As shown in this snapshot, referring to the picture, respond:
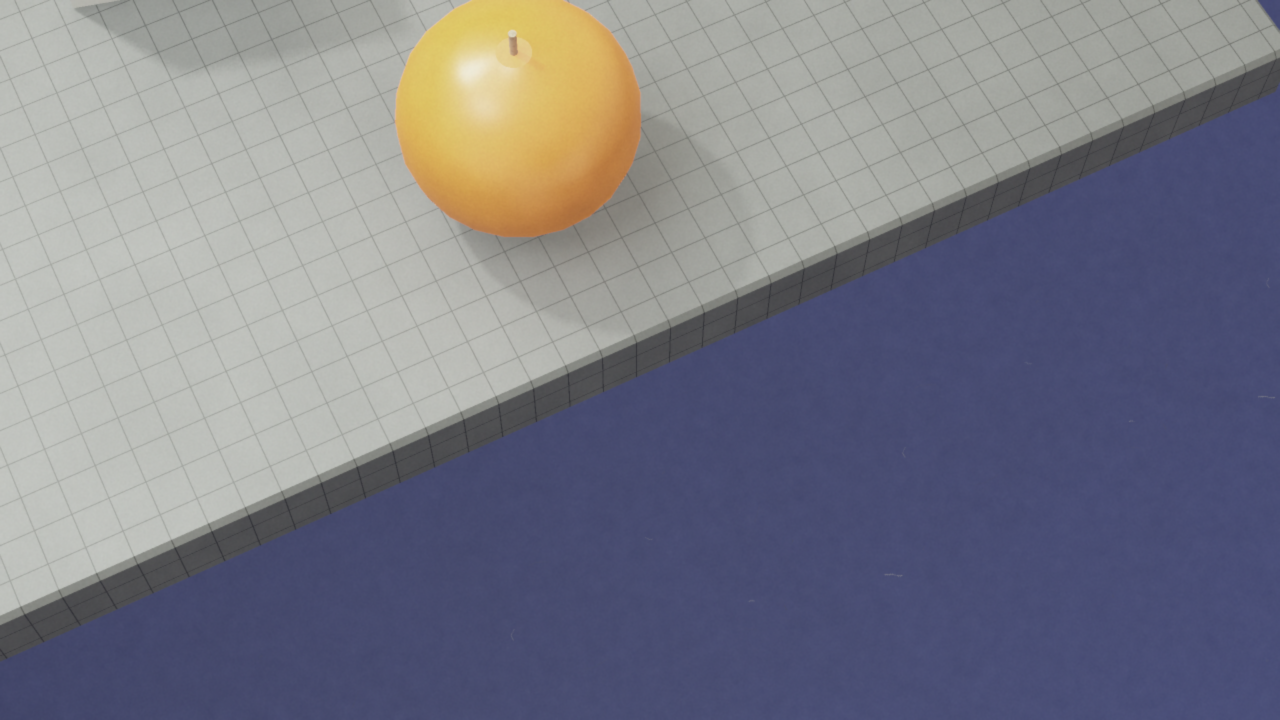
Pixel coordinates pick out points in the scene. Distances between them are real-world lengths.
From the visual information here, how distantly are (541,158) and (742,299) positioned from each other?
0.299 feet

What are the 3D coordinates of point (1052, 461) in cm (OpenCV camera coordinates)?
(27.8, 6.8, 155.4)

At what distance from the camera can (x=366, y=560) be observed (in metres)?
1.521

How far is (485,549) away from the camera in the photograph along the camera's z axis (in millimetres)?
1525

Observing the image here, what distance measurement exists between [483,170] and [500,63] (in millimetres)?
33

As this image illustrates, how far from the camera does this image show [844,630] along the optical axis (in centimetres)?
150.2

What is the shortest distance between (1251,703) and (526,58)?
0.945 metres

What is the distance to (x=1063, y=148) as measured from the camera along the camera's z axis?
0.770 metres

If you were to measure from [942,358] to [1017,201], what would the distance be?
31.72 inches

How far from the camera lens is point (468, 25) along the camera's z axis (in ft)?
2.321

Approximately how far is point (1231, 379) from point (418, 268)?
961mm

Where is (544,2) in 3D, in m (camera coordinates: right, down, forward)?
(-0.030, -0.111, 0.715)

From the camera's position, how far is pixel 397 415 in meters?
0.726

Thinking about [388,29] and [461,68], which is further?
[388,29]

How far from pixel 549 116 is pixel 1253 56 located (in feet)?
0.833

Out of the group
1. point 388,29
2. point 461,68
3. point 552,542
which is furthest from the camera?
point 552,542

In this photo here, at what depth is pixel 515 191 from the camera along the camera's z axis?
70.3 cm

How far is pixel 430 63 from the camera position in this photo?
2.318ft

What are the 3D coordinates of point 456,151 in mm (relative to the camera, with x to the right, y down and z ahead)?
(-56, -63, 700)

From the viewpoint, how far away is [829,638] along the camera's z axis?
4.919 feet

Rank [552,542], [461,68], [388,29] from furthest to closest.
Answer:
[552,542] > [388,29] > [461,68]

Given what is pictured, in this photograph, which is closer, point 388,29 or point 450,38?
point 450,38
